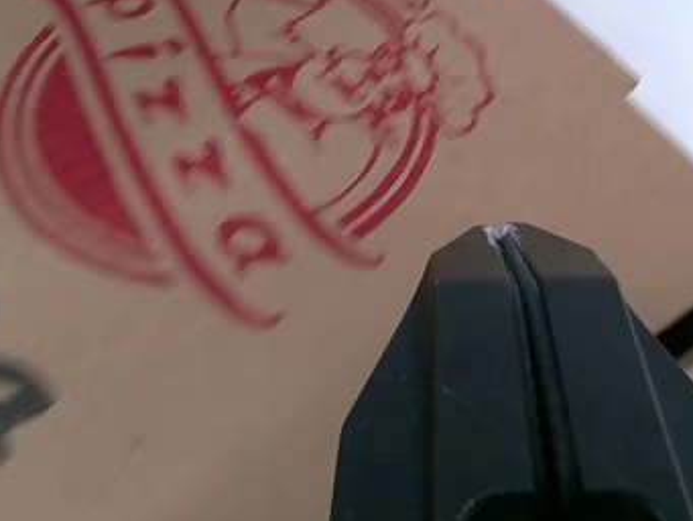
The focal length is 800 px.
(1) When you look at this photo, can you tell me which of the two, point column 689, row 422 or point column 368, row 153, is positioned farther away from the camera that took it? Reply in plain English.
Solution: That would be point column 368, row 153.
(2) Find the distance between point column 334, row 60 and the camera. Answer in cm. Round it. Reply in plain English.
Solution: Its depth is about 13 centimetres.
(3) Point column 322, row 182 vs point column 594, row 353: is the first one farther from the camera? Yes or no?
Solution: yes
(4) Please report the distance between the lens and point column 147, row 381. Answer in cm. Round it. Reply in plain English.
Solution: Estimated at 10 centimetres.
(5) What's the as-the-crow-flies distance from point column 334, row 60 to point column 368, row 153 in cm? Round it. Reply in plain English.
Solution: The distance is about 2 centimetres.
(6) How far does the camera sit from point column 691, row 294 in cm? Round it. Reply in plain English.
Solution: 11 centimetres.
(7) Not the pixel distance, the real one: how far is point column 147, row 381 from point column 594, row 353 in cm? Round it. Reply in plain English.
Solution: I'd say 6 centimetres.
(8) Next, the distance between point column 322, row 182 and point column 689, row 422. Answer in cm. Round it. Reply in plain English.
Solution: ~7 centimetres
